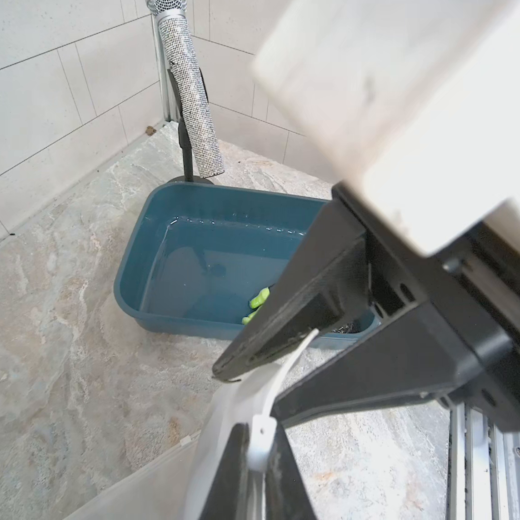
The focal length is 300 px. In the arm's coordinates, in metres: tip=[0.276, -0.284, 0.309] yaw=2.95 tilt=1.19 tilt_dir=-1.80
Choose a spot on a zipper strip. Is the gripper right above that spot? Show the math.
Zipper strip: at (293, 356)
Going straight down, the gripper lands at: (234, 512)
Error right in the picture ≈ 0.012 m
Error up in the picture ≈ 0.025 m
Picture right, in the arm's axes = (cos(yaw), sin(yaw)) = (cos(2.95), sin(2.95)) = (-0.982, 0.190)
Picture up, in the arm's axes = (-sin(yaw), cos(yaw)) = (-0.190, -0.982)
Move = error right * picture right + error up * picture up = 0.012 * (-0.982, 0.190) + 0.025 * (-0.190, -0.982) = (-0.017, -0.022) m
Target = tip + move = (0.276, -0.284) + (-0.017, -0.022) = (0.259, -0.306) m
Length of the move = sqrt((-0.017)^2 + (-0.022)^2) = 0.028 m
Lined up (within 0.02 m)? 0.028 >= 0.02, so no
